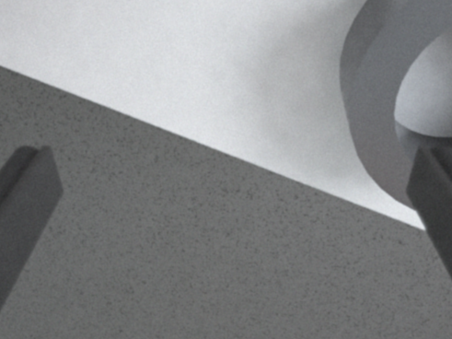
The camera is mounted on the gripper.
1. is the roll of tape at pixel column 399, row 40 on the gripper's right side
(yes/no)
Yes.
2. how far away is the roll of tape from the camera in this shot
15.1 cm.
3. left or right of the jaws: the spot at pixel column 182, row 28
Left.
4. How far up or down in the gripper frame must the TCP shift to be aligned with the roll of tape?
Up by 0.5 cm.
